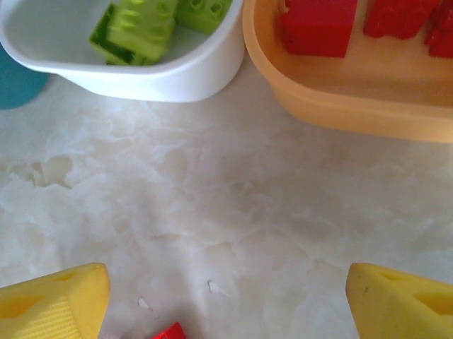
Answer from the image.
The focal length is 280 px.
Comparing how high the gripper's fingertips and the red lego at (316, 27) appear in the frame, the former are lower.
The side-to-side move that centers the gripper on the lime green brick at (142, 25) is 5.6 centimeters to the left.
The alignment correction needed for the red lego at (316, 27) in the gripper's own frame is 5.4 centimeters to the right and 7.9 centimeters up.
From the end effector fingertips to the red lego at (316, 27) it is 15.1 centimeters.
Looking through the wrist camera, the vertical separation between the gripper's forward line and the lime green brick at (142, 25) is 8.1 centimeters up.
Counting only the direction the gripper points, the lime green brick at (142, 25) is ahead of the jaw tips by 14.0 centimeters.
